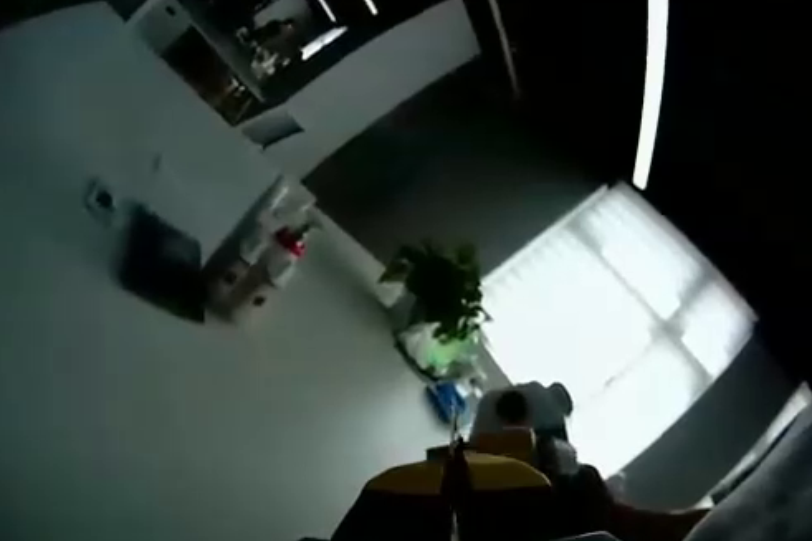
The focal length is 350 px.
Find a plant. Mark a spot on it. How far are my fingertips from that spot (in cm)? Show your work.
Where the fingertips would meet: at (449, 429), depth ≈ 12.4 cm
Plant: at (440, 278), depth ≈ 117.2 cm
Forward = object depth − fingertip depth = 117.2 − 12.4 = 104.8 cm
Right of the fingertips ≈ -4.9 cm
Down from the fingertips ≈ -10.3 cm
Distance = √(forward² + right² + down²) = √(104.8² + (-4.9)² + (-10.3)²) = 105.4 cm
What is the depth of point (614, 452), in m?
2.052
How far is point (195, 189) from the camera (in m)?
0.465
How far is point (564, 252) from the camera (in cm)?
270.1
